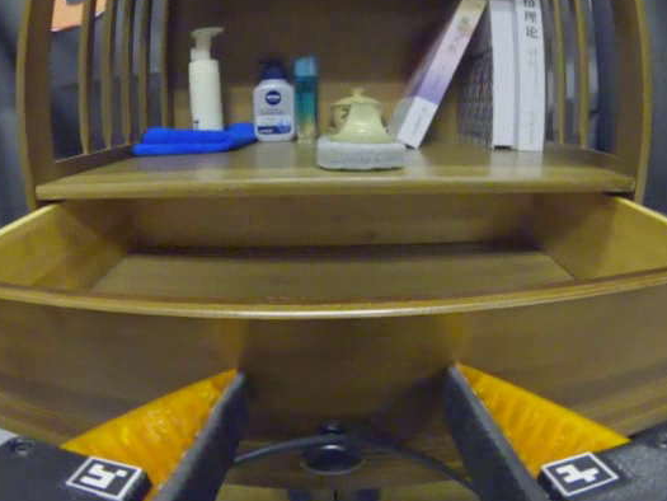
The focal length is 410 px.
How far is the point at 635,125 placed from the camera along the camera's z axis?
26.0cm

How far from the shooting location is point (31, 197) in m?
0.286

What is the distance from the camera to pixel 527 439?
3.56 inches

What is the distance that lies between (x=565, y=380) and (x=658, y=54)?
0.948 meters

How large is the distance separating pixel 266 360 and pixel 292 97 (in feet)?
1.668

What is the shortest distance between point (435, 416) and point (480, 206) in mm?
330

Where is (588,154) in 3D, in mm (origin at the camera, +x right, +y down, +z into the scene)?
(262, -106, 348)

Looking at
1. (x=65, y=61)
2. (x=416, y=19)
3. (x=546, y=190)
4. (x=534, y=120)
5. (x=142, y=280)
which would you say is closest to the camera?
(x=546, y=190)

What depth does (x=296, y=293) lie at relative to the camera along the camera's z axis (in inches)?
13.98

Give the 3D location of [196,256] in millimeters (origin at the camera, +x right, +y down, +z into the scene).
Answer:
(-150, 9, 430)

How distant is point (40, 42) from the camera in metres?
0.243

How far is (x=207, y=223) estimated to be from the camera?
1.428ft

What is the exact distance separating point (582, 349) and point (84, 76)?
19.18 inches

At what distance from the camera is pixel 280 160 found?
1.279 ft

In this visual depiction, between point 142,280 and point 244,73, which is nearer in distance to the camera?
point 142,280

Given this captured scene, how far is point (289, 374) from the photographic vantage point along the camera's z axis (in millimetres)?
141

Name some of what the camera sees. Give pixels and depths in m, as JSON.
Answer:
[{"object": "cabinet", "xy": [330, 0], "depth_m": 0.508}, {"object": "pale teapot", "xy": [360, 118], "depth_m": 0.312}, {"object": "blue cloth", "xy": [189, 141], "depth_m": 0.469}, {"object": "small white bottle", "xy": [273, 107], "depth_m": 0.552}, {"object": "white pump bottle", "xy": [205, 80], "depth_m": 0.498}, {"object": "drawer", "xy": [330, 332], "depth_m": 0.132}]

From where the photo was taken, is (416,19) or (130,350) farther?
(416,19)
